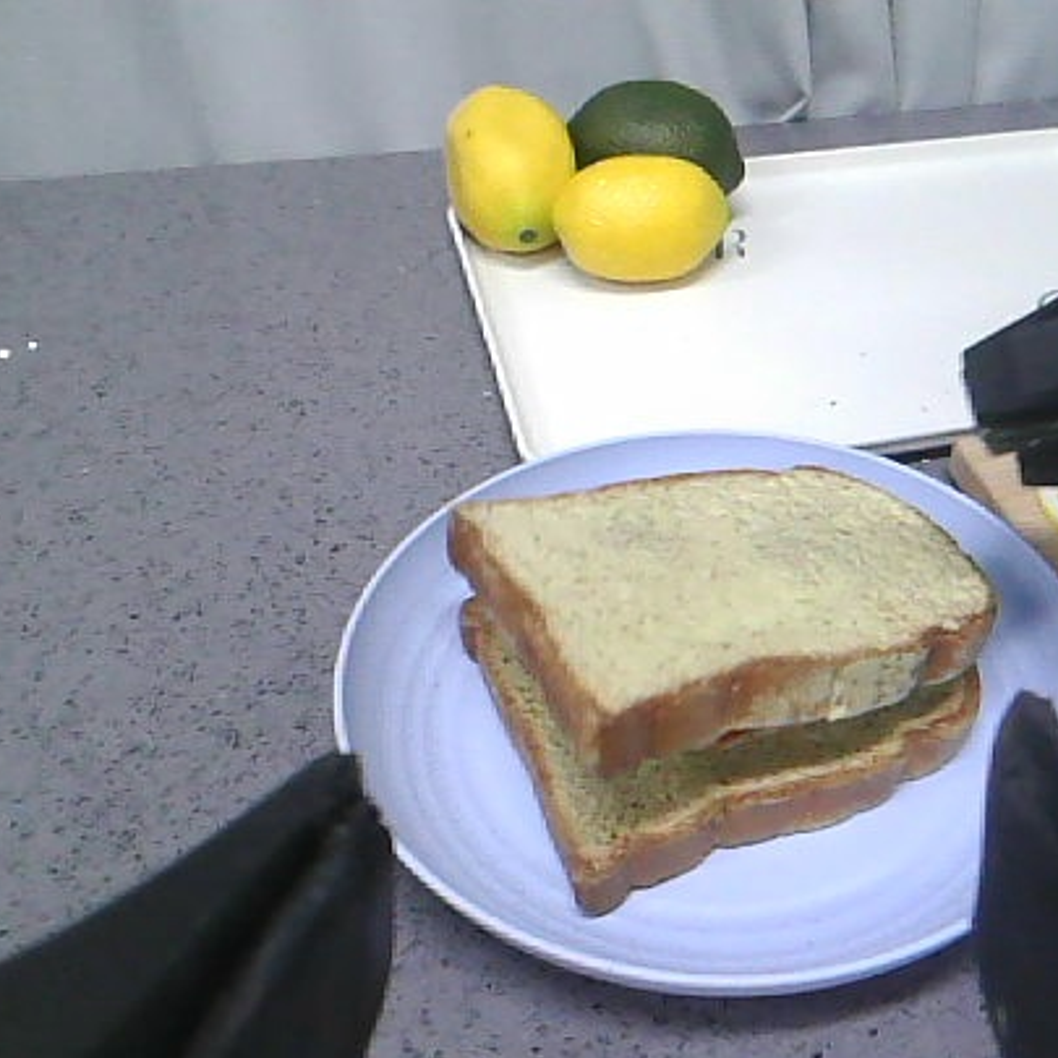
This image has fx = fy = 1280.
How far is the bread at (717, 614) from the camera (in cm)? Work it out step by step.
Physical span ≈ 14.0 cm
Edges: (512, 642), (986, 579)
Span in pixels = √((986 - 512)² + (642 - 579)²) = 478 px
Distance = focal length × physical span / span in pixels = 1280 × 14.0 / 478 = 37.5 cm
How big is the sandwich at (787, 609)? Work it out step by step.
Physical span ≈ 14.5 cm
Edges: (502, 720), (955, 544)
Span in pixels = √((955 - 502)² + (720 - 544)²) = 486 px
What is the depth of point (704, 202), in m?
0.586
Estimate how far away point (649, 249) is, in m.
0.580
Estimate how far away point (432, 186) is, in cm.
68.8
